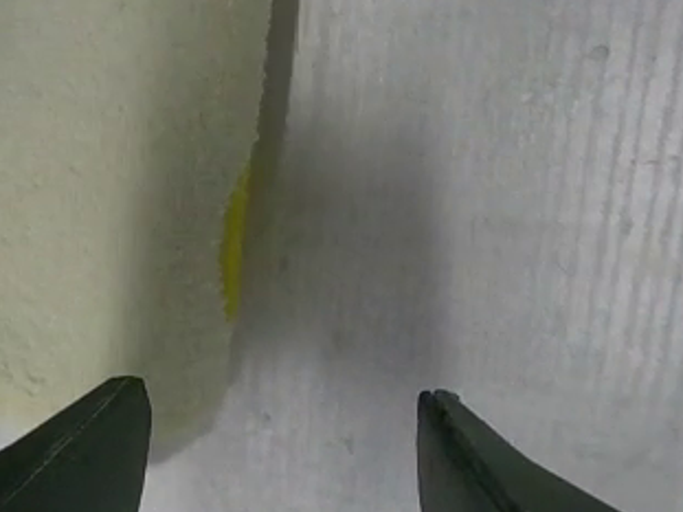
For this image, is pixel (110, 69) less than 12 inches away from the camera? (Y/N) Y
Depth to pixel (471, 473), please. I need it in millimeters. Around 101 millimeters.
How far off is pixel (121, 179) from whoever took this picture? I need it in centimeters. The camera is 17.2 centimeters from pixel (121, 179).
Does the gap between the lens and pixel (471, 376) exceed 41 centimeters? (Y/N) N
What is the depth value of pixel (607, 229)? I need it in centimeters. About 17.4 centimeters.
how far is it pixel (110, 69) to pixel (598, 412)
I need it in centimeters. Around 12.2 centimeters.
